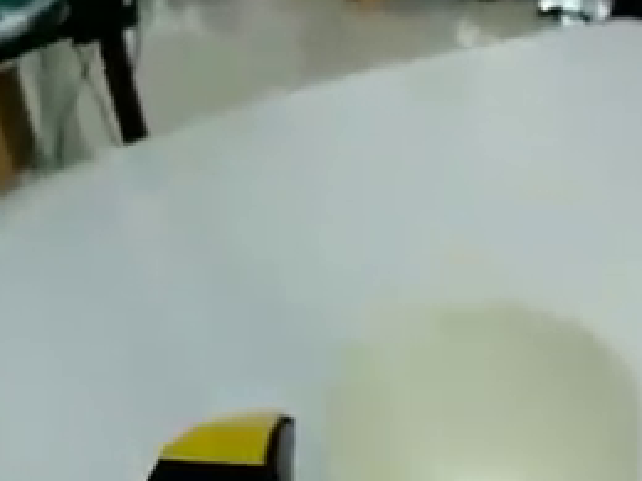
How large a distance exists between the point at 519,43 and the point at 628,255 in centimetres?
48.9

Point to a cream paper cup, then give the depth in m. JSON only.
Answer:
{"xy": [480, 437], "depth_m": 0.105}

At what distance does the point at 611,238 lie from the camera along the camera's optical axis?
0.872 ft

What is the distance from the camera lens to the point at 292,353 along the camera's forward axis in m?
0.240

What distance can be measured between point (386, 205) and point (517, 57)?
14.74 inches

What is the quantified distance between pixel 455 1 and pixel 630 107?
4672mm

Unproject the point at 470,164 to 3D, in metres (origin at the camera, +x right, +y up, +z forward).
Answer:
(0.107, 0.055, 0.365)

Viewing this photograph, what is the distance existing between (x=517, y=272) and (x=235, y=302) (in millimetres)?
149

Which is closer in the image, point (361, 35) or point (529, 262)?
point (529, 262)

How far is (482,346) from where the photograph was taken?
0.120m

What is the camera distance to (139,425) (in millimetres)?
215

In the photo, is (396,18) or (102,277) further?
(396,18)

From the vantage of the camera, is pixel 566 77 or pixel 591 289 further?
pixel 566 77

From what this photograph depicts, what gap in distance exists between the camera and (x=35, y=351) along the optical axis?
10.39 inches

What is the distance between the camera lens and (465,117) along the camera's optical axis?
439 millimetres

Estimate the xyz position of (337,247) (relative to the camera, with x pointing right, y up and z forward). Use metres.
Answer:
(0.009, -0.004, 0.303)

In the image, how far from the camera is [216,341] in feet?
0.834

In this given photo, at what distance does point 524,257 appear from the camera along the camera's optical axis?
0.266 meters
